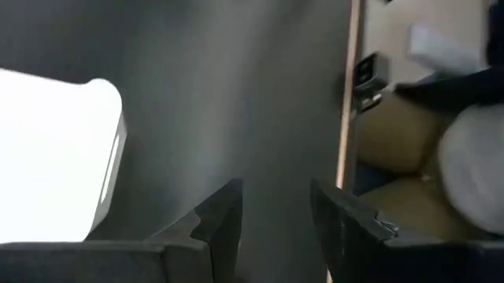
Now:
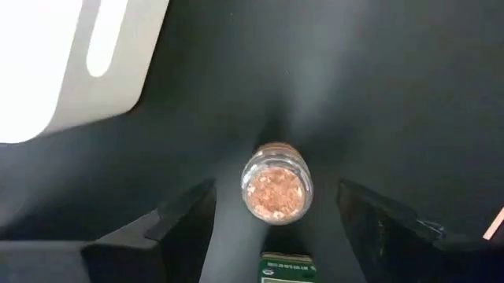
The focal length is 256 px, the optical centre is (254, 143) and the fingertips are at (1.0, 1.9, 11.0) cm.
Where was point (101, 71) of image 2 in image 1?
[103, 200]
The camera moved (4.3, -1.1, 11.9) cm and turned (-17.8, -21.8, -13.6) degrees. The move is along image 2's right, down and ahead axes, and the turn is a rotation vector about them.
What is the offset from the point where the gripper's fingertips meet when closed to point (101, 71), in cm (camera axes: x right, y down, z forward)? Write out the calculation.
Same point in image 1: (103, 200)
Lens distortion: small
Without the rotation = (103, 200) rotated by (17.8, 21.8, 13.6) degrees = (216, 96)
Parallax in x = 216 − 101 = 115 px
Pixels from centre = 216 − 254 = -38 px
Depth = (focal length × move right − pixels from centre × move ahead) / parallax = (256 × 4.3 − (-38) × 11.9) / 115 = (1100.8 − (-452.2)) / 115 = 1553 / 115 = 13.5 cm
Right of the camera ≈ -8.2 cm
Down from the camera ≈ -3.9 cm
From the fingertips = (right, down, depth) − fingertips = (-8.2, -3.9, 13.5) − (1.0, 1.9, 11.0) = (-9.2, -5.8, 2.5) cm
Would the fingertips close on that exact spot? no
